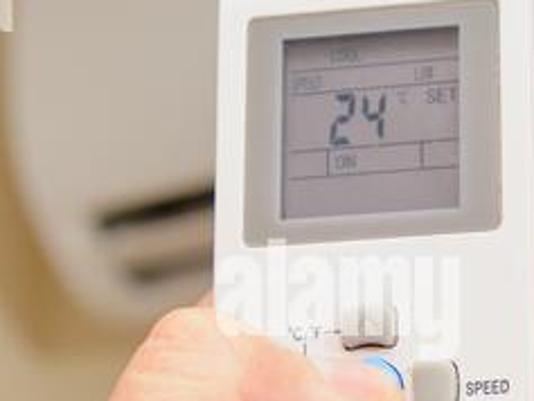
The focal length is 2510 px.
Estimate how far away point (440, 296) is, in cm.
43.5
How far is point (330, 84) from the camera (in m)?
0.461
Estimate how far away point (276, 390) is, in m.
0.428
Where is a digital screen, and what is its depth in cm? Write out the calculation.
Location: (370, 125)
Endpoints: (305, 217), (440, 28)
Span in pixels = √((440 − 305)² + (217 − 28)²) = 232 px
Actual span ≈ 4.2 cm
Depth = focal length × actual span / span in pixels = 2510 × 4.2 / 232 = 45.4 cm
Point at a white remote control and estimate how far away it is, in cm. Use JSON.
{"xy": [426, 303], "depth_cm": 43.5}
